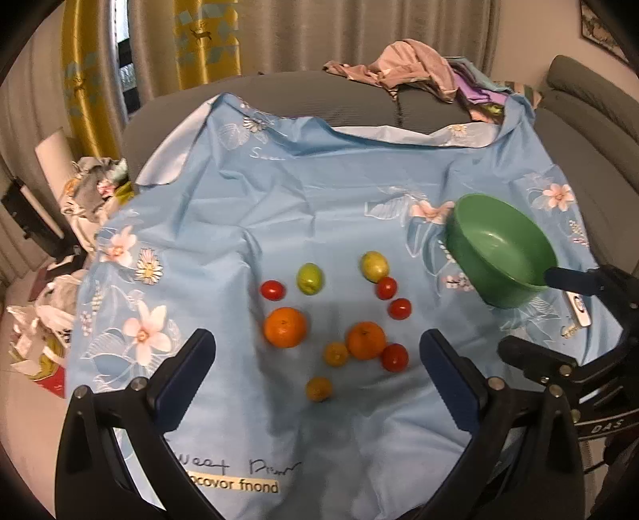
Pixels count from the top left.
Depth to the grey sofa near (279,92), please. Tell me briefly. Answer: Roughly 19.5 inches.
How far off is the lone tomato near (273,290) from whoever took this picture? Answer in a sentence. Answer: Its depth is about 11.6 inches.
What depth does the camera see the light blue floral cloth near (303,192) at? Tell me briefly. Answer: 17.5 inches from the camera.
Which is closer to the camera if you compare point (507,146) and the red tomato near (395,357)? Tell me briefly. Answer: The red tomato near (395,357), it seems.
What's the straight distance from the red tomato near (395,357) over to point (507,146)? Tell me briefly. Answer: Straight line: 30.8 inches.
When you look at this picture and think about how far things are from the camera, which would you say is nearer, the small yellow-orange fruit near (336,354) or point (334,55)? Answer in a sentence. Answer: It's the small yellow-orange fruit near (336,354).
